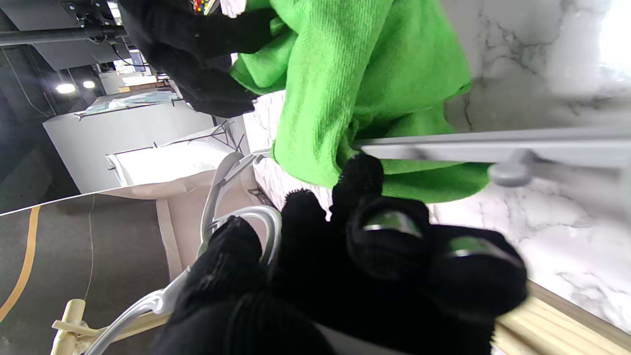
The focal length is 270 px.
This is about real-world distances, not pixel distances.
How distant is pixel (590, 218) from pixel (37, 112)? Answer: 660.8 centimetres
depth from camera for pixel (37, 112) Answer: 450.3 centimetres
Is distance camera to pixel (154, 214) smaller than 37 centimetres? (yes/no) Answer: no
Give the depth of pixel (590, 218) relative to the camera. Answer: 17.2 centimetres
